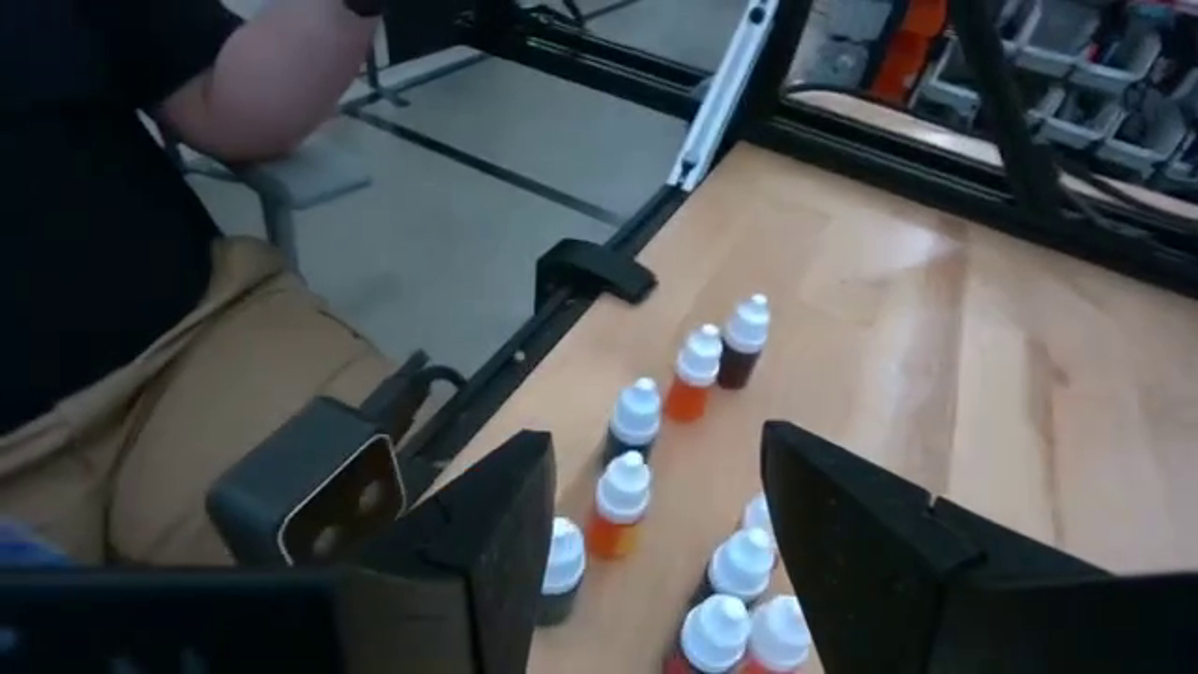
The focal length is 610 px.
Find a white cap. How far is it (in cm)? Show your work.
Position in the image: (717, 624)
Endpoints: (682, 633), (747, 633)
Span in pixels = 747 - 682 = 65 px
Actual span ≈ 1.8 cm
Depth = focal length × actual span / span in pixels = 610 × 1.8 / 65 = 16.9 cm
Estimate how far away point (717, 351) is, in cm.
24.6
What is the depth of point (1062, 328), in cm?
36.3
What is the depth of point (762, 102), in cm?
46.6
